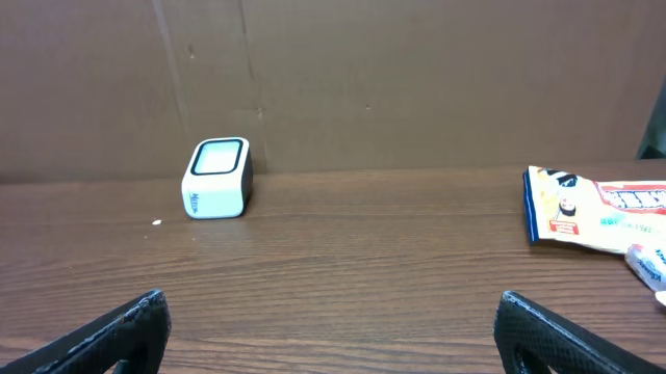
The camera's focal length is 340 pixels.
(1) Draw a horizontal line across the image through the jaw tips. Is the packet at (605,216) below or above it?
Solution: Above
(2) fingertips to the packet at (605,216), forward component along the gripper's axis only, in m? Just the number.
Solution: 0.257
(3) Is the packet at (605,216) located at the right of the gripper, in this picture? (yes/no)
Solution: Yes
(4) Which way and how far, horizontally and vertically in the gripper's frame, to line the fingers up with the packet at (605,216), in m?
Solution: right by 0.307, down by 0.116
